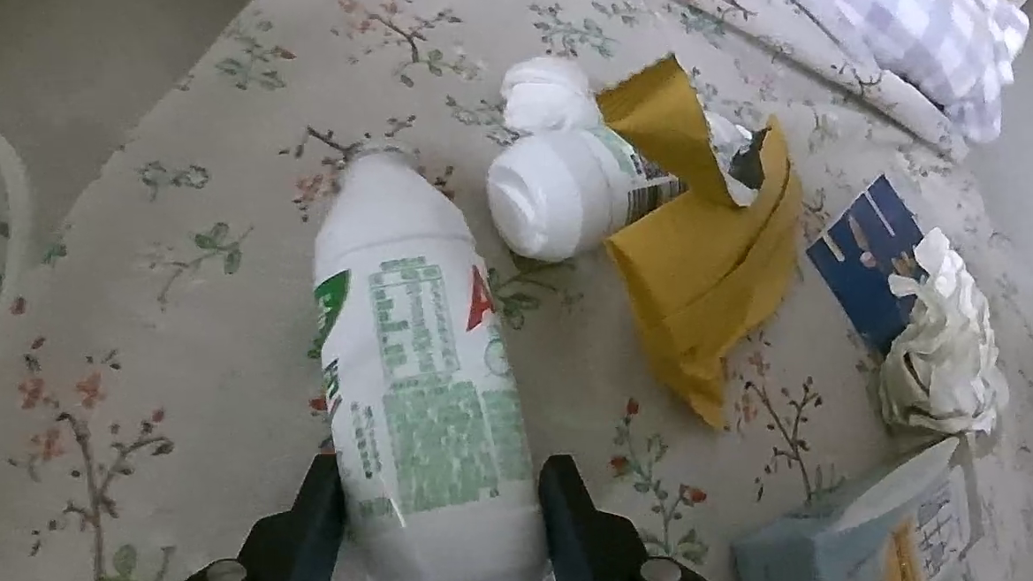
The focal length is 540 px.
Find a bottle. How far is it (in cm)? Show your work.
Pixel: (421, 391)
Opposite edges: (328, 406), (509, 371)
Size in the image = √((509 - 328)² + (406 - 371)²) = 184 px
Actual size ≈ 3.8 cm
Depth = focal length · actual size / size in the image = 540 · 3.8 / 184 = 11.2 cm
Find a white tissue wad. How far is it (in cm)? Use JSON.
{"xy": [543, 91], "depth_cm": 16.8}
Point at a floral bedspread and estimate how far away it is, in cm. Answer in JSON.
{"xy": [151, 407], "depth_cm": 12.2}
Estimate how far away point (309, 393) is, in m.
0.132
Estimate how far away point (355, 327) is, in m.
0.112
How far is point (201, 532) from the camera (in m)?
0.112
